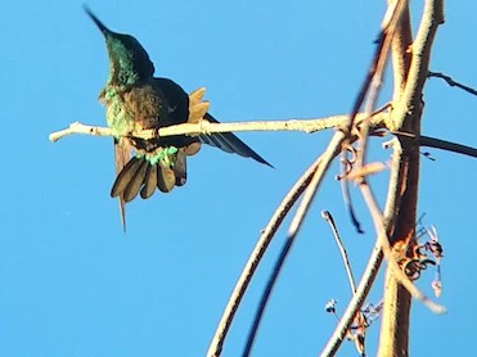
Input: The hummingbird at (151, 112): how wide (centimetres)? Roughly is fine.
Output: 4 centimetres
